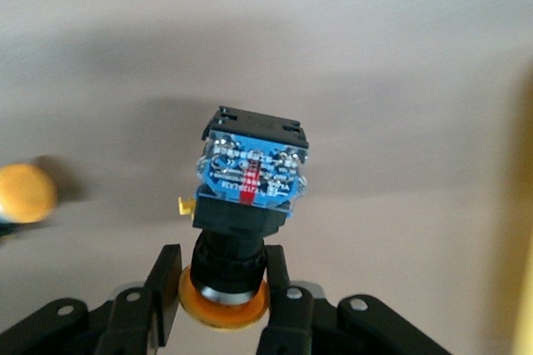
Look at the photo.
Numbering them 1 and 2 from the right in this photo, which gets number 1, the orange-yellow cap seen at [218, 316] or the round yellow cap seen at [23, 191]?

the orange-yellow cap

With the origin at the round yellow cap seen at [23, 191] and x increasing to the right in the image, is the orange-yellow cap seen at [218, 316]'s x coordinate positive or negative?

positive

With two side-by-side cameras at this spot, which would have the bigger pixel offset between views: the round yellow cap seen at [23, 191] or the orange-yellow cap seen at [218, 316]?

the orange-yellow cap

